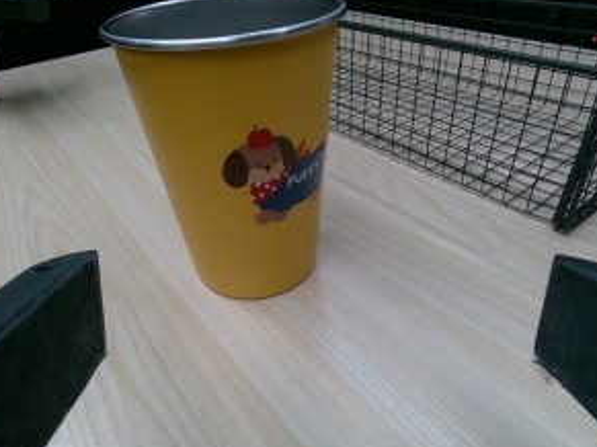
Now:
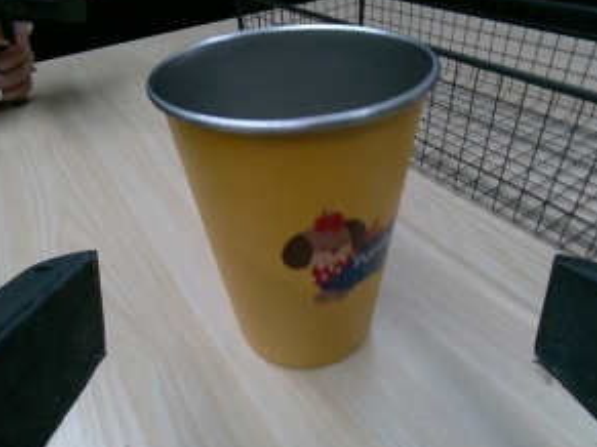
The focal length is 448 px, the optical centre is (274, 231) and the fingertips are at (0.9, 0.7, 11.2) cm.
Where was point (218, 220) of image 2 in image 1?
[165, 146]
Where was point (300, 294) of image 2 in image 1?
[242, 214]
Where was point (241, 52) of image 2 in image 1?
[186, 13]
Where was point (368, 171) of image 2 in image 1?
[290, 89]
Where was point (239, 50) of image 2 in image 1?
[184, 11]
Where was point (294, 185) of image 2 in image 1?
[226, 100]
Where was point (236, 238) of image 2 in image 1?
[182, 161]
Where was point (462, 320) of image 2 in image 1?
[397, 254]
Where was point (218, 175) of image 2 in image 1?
[162, 99]
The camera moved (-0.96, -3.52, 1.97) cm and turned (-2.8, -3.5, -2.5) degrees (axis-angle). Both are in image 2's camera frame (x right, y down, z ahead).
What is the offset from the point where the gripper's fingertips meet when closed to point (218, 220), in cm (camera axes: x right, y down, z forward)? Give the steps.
In image 1: (165, 146)
Lens distortion: small
Corrected for the turn = (165, 146) rotated by (2.8, 3.5, 2.5) degrees = (197, 120)
Disparity in y = 120 − 220 = -100 px
Pixels from centre = 120 − 231 = -111 px
Depth = (focal length × move down − pixels from centre × move ahead) ÷ disparity = (448 × (-3.52) − (-111) × 1.97) ÷ (-100) = (-1576.96 − (-218.67)) ÷ (-100) = -1358.29 ÷ (-100) = 13.6 cm
Right of the camera = (x − centre x) × depth ÷ focal length = (218 − 274) × 13.6 ÷ 448 = -1.7 cm
Down from the camera = (y − centre y) × depth ÷ focal length = (220 − 231) × 13.6 ÷ 448 = -0.3 cm
Offset = (right, down, depth) − fingertips = (-1.7, -0.3, 13.6) − (0.9, 0.7, 11.2) = (-2.6, -1.0, 2.4) cm
Would the fingertips close on that exact spot? no
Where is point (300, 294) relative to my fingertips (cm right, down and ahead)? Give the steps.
In image 1: (242, 214)
Lens distortion: small
Corrected for the turn = (242, 214) rotated by (2.8, 3.5, 2.5) degrees = (271, 191)
Disparity in y = 191 − 294 = -103 px
Pixels from centre = 191 − 231 = -40 px
Depth = (focal length × move down − pixels from centre × move ahead) ÷ disparity = (448 × (-3.52) − (-40) × 1.97) ÷ (-103) = (-1576.96 − (-78.8)) ÷ (-103) = -1498.16 ÷ (-103) = 14.5 cm
Right of the camera = (x − centre x) × depth ÷ focal length = (300 − 274) × 14.5 ÷ 448 = 0.8 cm
Down from the camera = (y − centre y) × depth ÷ focal length = (294 − 231) × 14.5 ÷ 448 = 2.0 cm
Offset = (right, down, depth) − fingertips = (0.8, 2.0, 14.5) − (0.9, 0.7, 11.2) = (-0.1, 1.3, 3.3) cm
Would the fingertips close on that exact spot? no
